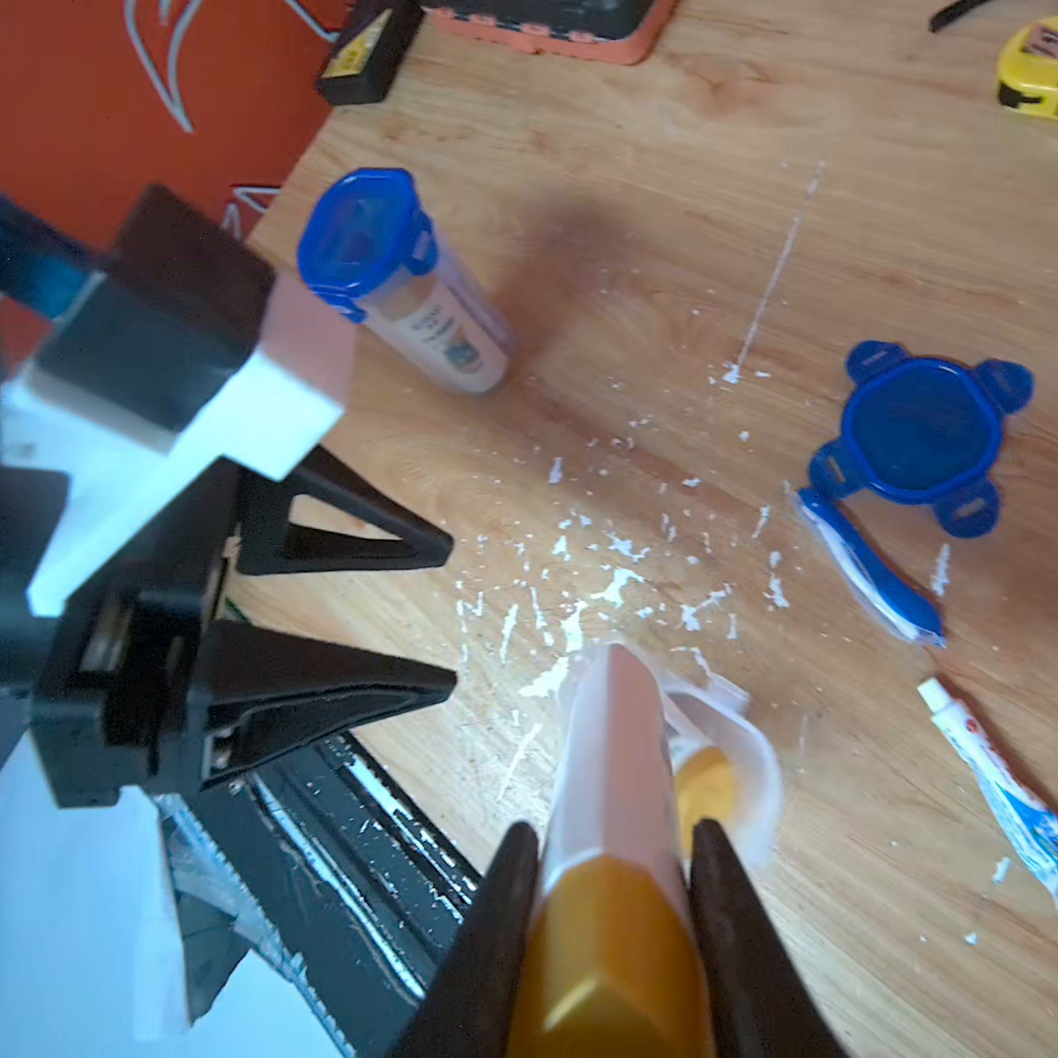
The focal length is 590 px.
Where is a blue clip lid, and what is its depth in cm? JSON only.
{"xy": [920, 438], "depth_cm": 35.0}
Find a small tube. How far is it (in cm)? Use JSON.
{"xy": [1049, 850], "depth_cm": 27.4}
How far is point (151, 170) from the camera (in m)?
0.597
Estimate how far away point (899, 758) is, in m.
0.315
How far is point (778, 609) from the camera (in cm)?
35.7
